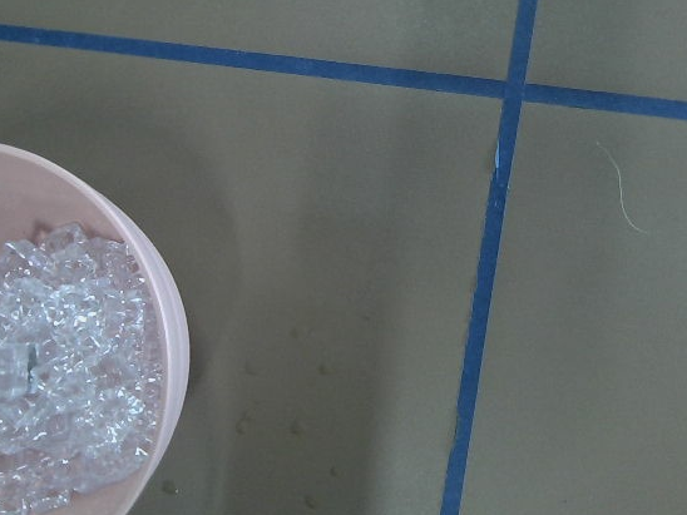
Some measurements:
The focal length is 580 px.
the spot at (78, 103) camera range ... 356 millimetres
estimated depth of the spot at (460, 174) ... 325 millimetres
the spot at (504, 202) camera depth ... 322 millimetres
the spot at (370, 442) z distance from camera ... 328 millimetres
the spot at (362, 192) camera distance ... 332 millimetres
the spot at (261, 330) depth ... 337 millimetres
